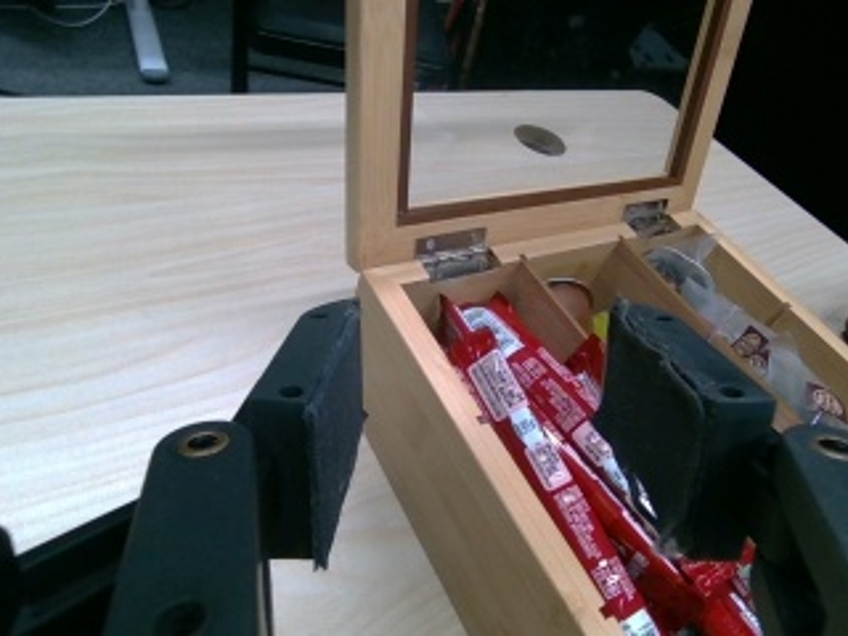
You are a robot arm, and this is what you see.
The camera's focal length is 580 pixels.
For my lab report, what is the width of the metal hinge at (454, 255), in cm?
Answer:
2.1 cm
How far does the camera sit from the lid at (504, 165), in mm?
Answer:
268 mm
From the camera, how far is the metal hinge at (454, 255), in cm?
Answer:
25.9 cm
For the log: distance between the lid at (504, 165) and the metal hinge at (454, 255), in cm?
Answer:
5.0 cm
